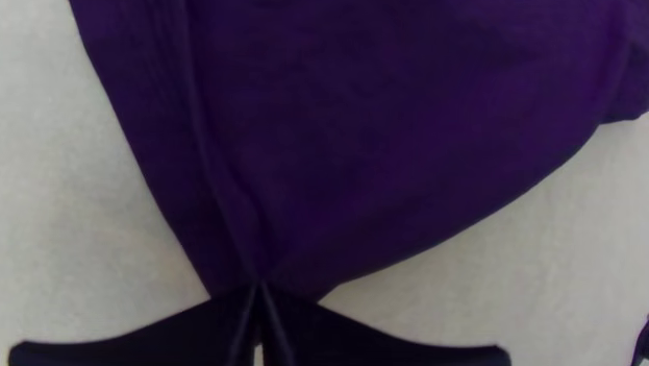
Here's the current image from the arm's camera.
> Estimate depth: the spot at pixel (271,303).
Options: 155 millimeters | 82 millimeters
82 millimeters
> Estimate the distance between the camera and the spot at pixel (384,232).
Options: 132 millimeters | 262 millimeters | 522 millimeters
132 millimeters
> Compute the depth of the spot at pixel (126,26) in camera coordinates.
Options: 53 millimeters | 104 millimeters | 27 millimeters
104 millimeters
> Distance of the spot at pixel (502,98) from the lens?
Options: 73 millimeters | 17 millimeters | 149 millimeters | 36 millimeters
149 millimeters
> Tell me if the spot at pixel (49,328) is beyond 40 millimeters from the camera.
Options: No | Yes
Yes
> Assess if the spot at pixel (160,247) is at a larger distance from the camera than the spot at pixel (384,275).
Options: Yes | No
No
